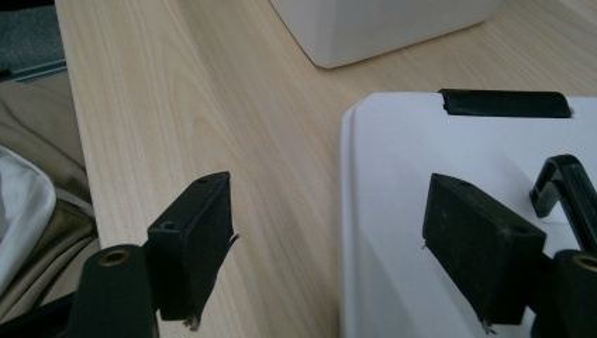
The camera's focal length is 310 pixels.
- Estimate depth: the flat white lid at (435, 162).
- 15.2 centimetres.
- Estimate depth: the surface at (309, 37).
- 20.1 centimetres.
- Estimate depth: the surface at (338, 182).
- 17.6 centimetres.
- Estimate depth: the surface at (216, 42).
- 23.2 centimetres.
- Estimate depth: the surface at (394, 111).
- 16.7 centimetres.
- Estimate depth: the surface at (392, 100).
- 17.0 centimetres.
